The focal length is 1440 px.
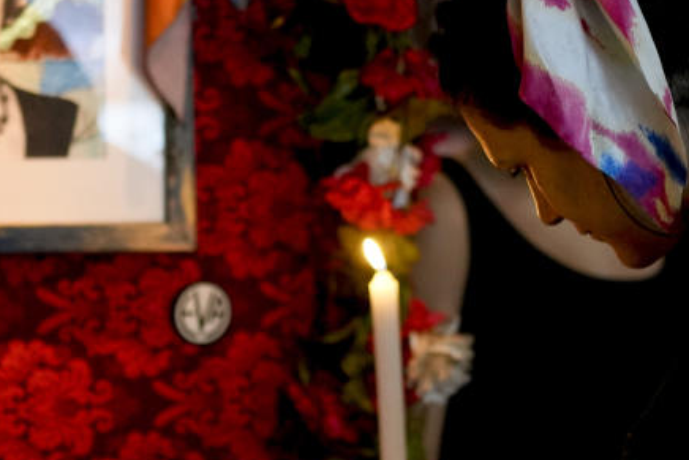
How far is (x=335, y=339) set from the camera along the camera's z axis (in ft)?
6.90

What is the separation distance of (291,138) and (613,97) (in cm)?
104

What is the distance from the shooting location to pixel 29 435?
6.74 feet

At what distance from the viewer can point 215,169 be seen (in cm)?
212

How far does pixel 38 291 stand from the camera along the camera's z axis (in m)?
2.05

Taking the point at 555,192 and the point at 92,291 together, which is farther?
the point at 92,291

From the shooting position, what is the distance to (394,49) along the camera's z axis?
6.81ft

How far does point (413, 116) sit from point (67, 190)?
51 centimetres

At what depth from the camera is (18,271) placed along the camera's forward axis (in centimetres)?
204

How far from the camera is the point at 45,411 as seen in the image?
2061 mm

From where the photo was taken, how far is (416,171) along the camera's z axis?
2.08 meters

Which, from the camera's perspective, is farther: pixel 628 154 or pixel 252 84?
pixel 252 84

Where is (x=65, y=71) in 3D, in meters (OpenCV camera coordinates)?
(-0.39, -0.22, 2.02)

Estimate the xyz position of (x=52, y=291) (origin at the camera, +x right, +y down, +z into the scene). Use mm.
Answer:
(-417, 88, 2059)

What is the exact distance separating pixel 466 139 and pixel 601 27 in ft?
4.37

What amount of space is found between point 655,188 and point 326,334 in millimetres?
1042

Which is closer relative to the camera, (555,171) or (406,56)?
(555,171)

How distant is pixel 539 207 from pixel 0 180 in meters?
0.92

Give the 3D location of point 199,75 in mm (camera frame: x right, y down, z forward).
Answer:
(-213, -228, 2111)

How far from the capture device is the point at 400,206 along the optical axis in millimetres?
2083

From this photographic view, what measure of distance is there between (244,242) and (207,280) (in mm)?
78
